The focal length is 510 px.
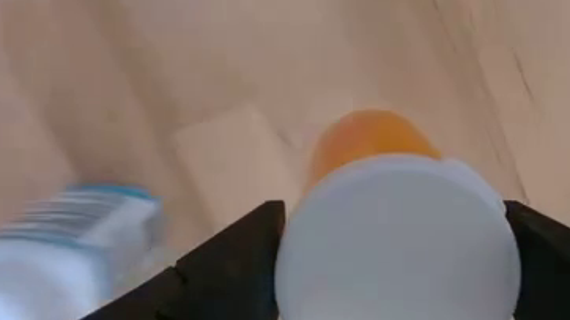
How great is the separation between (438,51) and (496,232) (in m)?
0.127

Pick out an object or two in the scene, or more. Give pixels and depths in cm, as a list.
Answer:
- orange bottle (391, 264): 8.7 cm

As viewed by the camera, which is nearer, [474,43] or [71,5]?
[474,43]

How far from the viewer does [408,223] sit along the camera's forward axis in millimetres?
85

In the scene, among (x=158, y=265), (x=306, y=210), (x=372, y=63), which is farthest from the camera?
(x=158, y=265)

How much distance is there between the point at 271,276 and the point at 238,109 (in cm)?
13.8

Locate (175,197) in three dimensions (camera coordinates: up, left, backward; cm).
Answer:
(-1.7, 4.8, -24.1)

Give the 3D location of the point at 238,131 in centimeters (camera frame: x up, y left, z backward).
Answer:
(1.2, 1.9, -22.4)

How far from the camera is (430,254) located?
3.39 inches

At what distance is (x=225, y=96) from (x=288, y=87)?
2.7cm

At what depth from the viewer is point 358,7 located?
0.646 feet

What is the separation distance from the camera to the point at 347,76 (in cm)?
20.7

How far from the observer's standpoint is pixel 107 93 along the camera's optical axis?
0.230 m

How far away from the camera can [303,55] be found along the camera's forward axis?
0.207 metres

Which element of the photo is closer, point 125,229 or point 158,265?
point 125,229

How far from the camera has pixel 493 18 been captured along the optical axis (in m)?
0.188

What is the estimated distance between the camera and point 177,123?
0.749 feet

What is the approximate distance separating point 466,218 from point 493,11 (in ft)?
0.433
